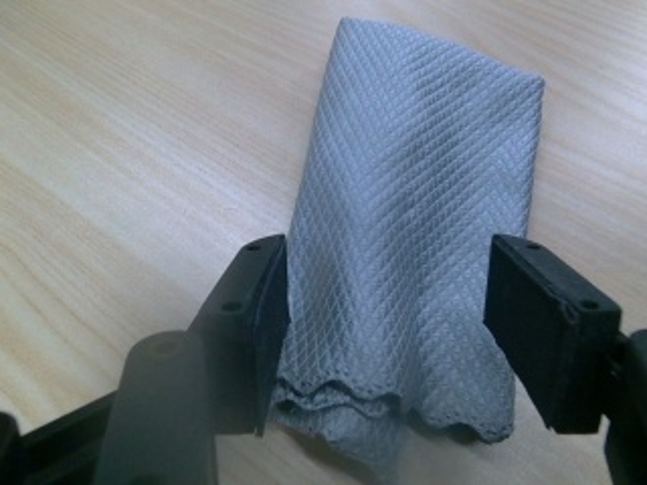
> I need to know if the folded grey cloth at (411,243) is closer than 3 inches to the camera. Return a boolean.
False
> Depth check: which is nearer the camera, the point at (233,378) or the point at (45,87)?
point at (233,378)
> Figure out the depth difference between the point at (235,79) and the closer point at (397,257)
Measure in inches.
2.0
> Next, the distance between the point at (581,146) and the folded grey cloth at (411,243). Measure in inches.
3.3
